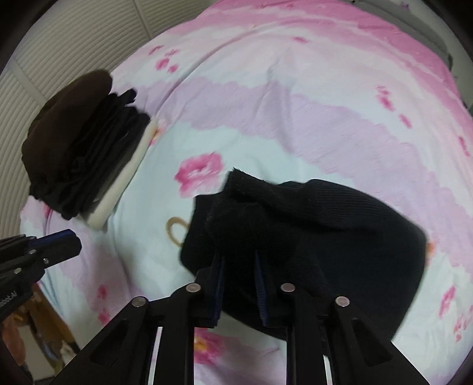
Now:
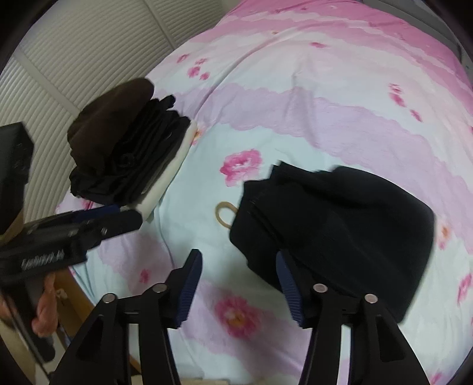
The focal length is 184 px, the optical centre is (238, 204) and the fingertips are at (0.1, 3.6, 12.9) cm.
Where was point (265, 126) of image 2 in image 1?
[230, 126]
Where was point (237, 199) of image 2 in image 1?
[189, 215]
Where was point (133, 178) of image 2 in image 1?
[84, 185]
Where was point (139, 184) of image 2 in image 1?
[91, 191]
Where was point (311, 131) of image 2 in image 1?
[284, 132]
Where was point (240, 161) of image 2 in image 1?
[198, 166]
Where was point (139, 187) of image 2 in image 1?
[91, 195]
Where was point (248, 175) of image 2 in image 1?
[206, 184]
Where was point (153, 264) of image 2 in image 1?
[109, 279]
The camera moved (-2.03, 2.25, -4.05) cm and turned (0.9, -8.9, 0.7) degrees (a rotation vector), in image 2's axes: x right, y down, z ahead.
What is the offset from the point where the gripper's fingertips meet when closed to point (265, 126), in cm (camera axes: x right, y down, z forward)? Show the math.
In image 1: (230, 126)
Lens distortion: small
Corrected for the turn = (230, 126) rotated by (-0.9, 8.9, -0.7) degrees = (258, 129)
Shift in x = 258 - 265 = -7 px, too small to triangulate
Depth ~ 30.7 cm
Right of the camera ~ 4.7 cm
Down from the camera ~ -13.9 cm
Offset = (right, down, depth) - fingertips = (4.7, -13.9, 30.7) - (0.1, 3.6, 12.9) = (4.6, -17.5, 17.8) cm
Between the fingers? no
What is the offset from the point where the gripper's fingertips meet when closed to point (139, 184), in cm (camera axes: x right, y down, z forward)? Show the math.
In image 1: (91, 191)
Lens distortion: significant, but it mostly cancels in the depth
Corrected for the turn = (91, 191) rotated by (-0.9, 8.9, -0.7) degrees = (133, 197)
Shift in y = 197 - 184 = 13 px
Pixels from centre = 197 - 204 = -7 px
Depth = (focal length * move down - pixels from centre * move ahead) / shift = (184 * 2.25 - (-7) * (-4.05)) / 13 = (414 - 28.35) / 13 = 385.65 / 13 = 29.7 cm
Right of the camera ~ -17.9 cm
Down from the camera ~ -3.7 cm
Offset = (right, down, depth) - fingertips = (-17.9, -3.7, 29.7) - (0.1, 3.6, 12.9) = (-18.0, -7.3, 16.8) cm
Between the fingers? no
